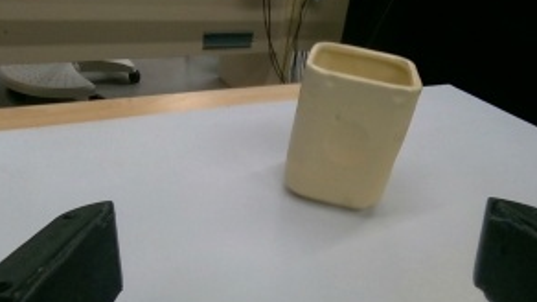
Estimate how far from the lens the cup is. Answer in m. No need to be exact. Measured from the camera, the cup is 0.27 m away.
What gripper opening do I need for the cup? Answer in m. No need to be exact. The cup measures 0.08 m across.
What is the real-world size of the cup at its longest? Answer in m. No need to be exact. At full length, the cup measures close to 0.13 m.
